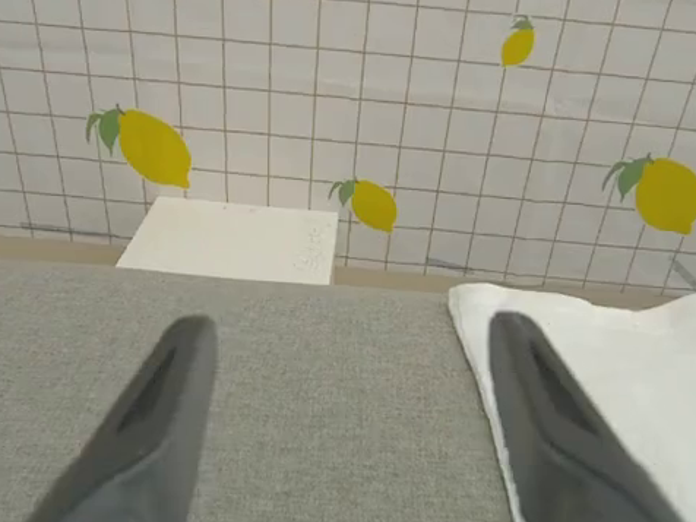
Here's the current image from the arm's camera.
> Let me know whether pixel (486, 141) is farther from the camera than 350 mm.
Yes
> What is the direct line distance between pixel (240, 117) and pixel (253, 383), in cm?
Approx. 57.9 cm
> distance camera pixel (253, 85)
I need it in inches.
Approx. 31.1 in
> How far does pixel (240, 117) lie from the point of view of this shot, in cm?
Approx. 81.2 cm
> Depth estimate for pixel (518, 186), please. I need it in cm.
Approx. 84.1 cm
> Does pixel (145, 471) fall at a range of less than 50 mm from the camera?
No
